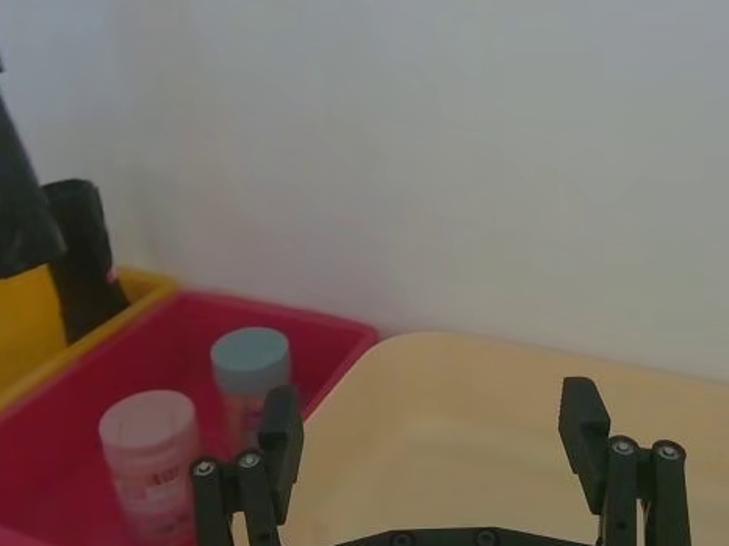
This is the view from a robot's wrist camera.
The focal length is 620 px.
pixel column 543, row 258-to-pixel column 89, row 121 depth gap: 136 millimeters
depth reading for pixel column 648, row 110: 323 millimeters
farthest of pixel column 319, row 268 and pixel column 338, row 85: Pixel column 319, row 268
